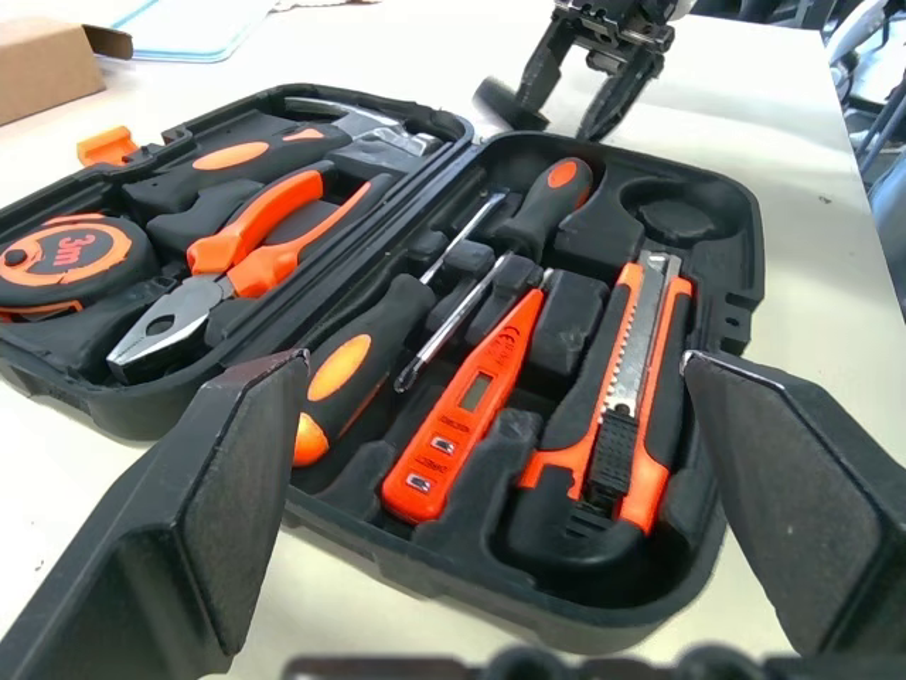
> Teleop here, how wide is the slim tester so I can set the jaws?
1.8cm
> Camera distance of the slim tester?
16.9cm
